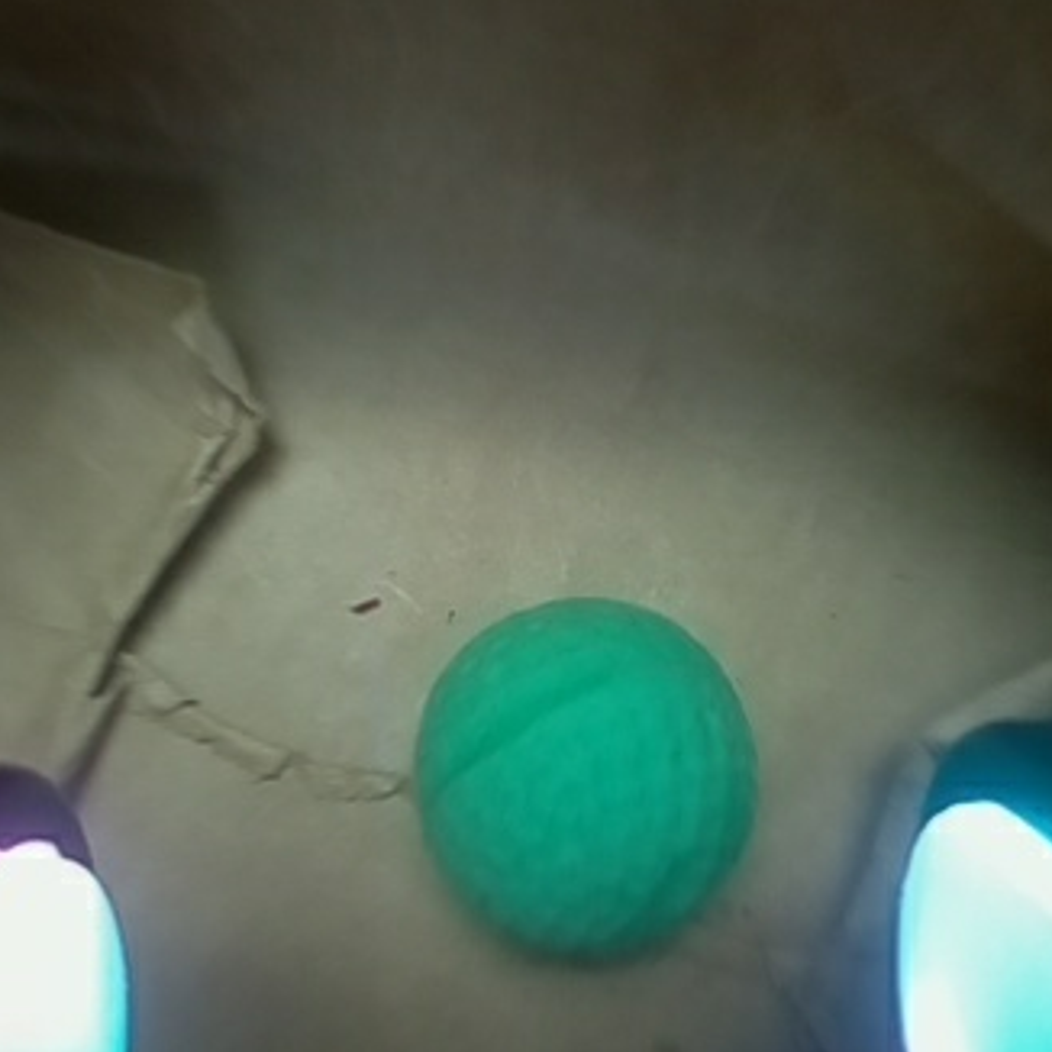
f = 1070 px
<question>the green ball how wide</question>
<answer>Around 4.5 centimetres</answer>
<question>How far back from the lens is the green ball?</question>
<answer>Around 13.0 centimetres</answer>
